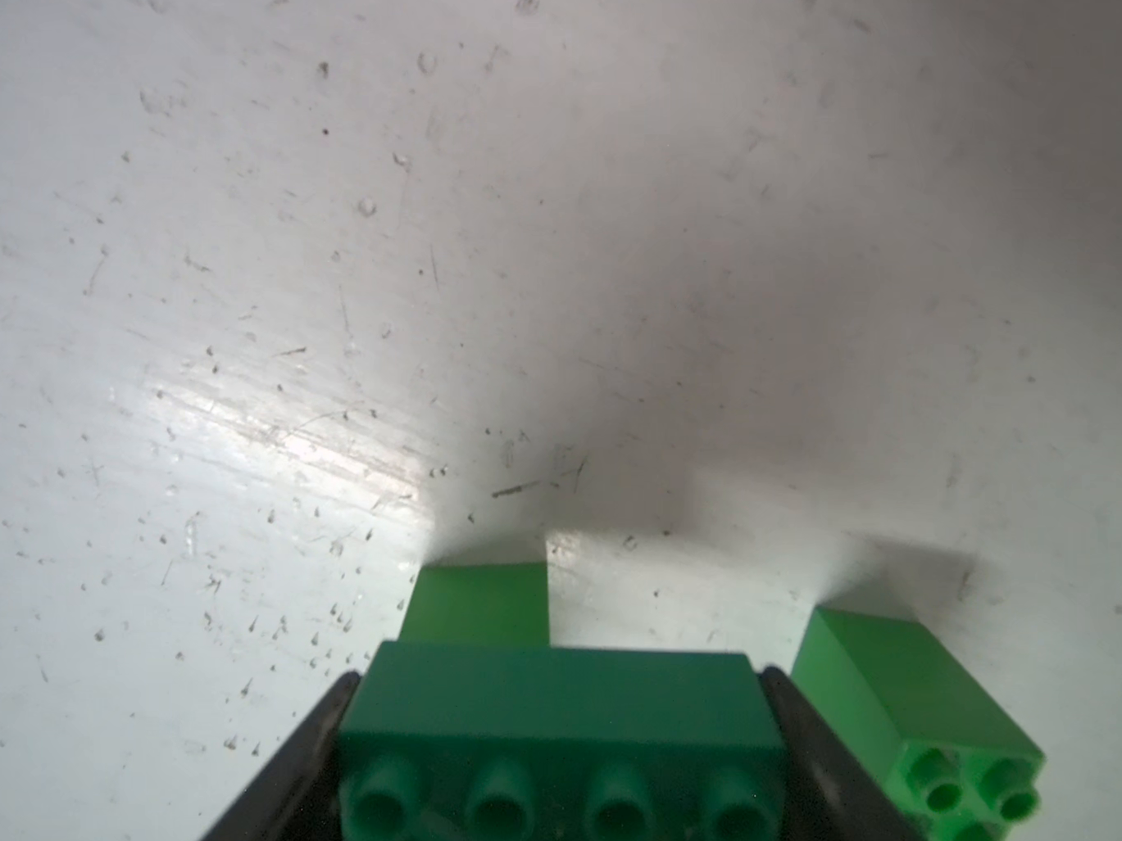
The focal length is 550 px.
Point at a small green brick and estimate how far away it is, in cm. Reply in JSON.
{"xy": [475, 606], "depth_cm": 12.4}
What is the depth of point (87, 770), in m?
0.146
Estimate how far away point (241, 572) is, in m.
0.133
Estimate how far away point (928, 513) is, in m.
0.139
